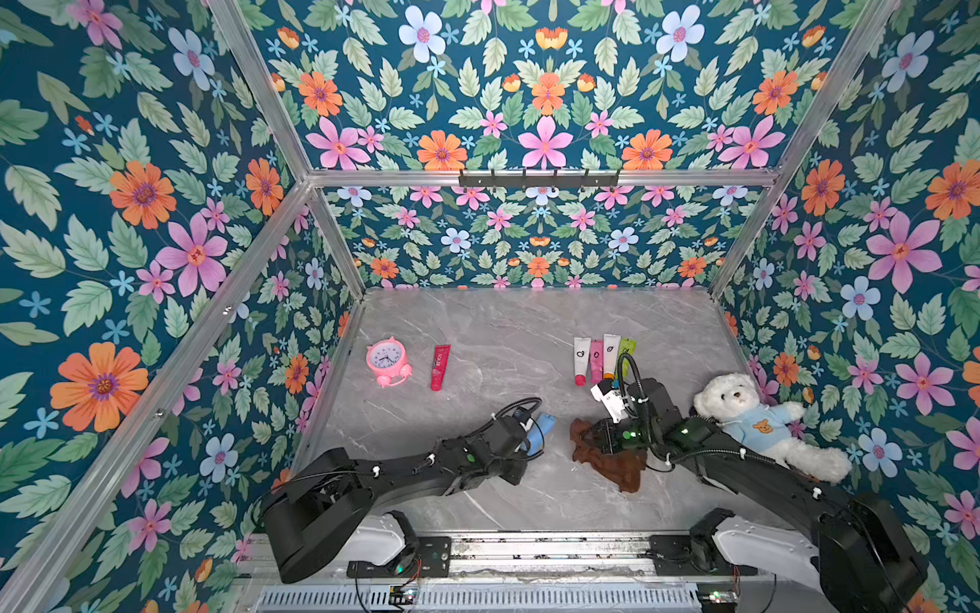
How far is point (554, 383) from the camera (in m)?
1.010
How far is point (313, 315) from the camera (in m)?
1.021
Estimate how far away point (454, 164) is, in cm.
93.2
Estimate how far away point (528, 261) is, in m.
1.172
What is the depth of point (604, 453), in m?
0.716
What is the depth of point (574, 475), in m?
0.856
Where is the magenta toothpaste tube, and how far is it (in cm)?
(442, 353), 105.5 cm
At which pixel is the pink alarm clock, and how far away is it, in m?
(387, 358), 1.026 m
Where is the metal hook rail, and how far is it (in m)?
(493, 180), 0.932 m
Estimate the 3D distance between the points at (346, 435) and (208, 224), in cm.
53.4
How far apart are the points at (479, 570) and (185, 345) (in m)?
0.657
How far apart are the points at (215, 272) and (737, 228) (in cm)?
127.1
